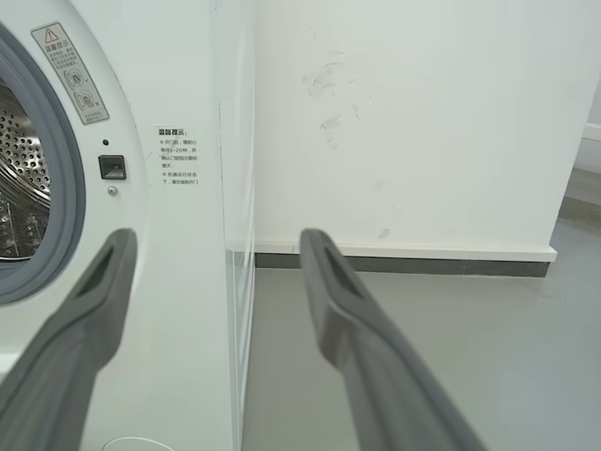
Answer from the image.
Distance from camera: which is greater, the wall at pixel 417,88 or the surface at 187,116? The wall at pixel 417,88.
